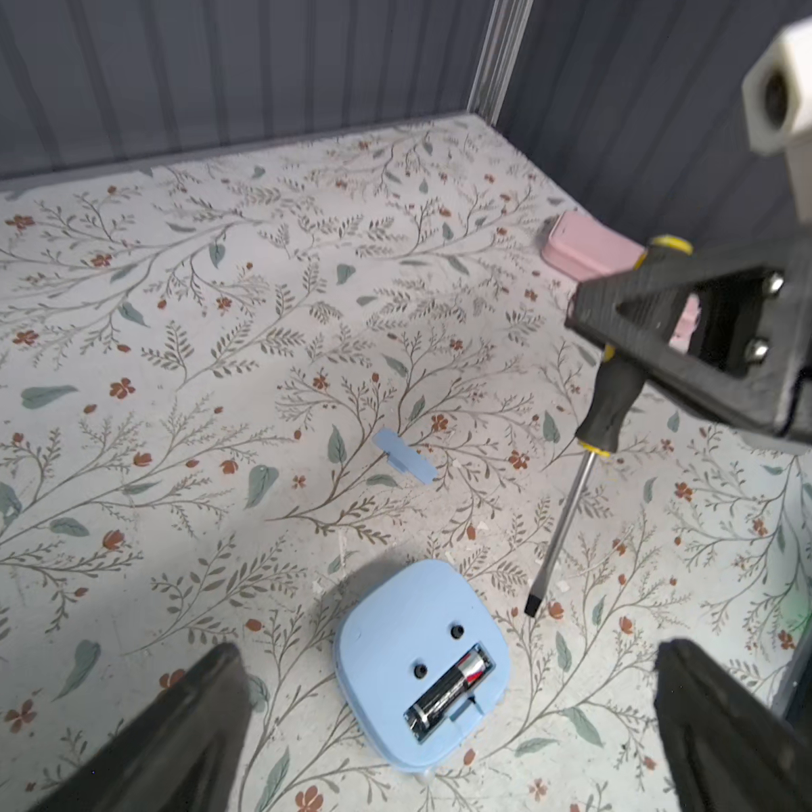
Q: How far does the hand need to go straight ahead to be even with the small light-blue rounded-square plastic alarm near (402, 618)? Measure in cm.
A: approx. 12.2 centimeters
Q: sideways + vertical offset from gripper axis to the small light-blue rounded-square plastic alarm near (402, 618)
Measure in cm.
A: left: 2.5 centimeters and down: 13.5 centimeters
